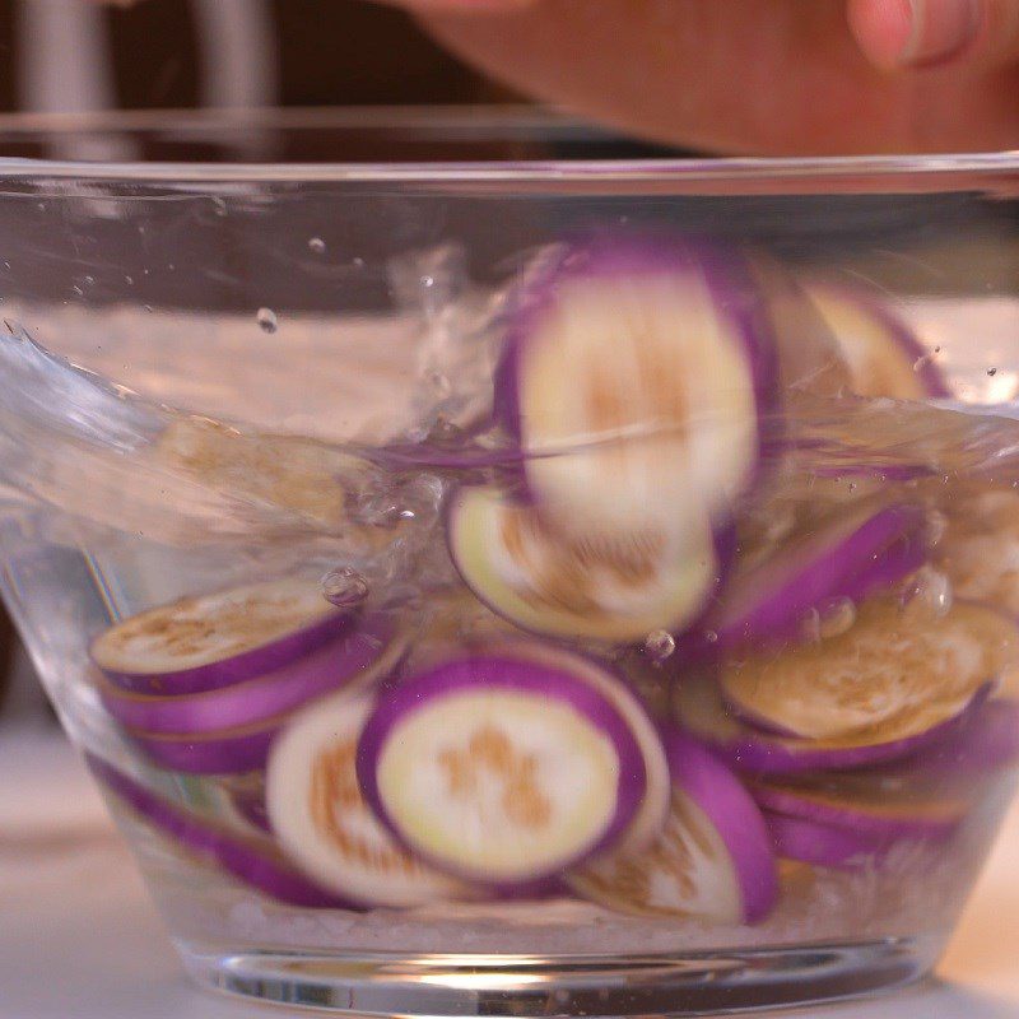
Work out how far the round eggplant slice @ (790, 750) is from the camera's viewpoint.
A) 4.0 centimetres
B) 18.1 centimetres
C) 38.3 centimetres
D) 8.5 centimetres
C) 38.3 centimetres
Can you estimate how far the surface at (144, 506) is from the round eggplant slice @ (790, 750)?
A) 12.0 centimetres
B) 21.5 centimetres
A) 12.0 centimetres
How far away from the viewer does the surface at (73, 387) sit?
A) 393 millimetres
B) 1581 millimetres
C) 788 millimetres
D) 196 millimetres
A) 393 millimetres
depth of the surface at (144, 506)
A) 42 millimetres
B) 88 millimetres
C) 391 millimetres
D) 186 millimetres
C) 391 millimetres
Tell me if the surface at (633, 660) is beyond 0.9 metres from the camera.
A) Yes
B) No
B) No
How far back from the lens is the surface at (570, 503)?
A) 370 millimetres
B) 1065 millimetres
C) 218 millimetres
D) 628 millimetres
A) 370 millimetres
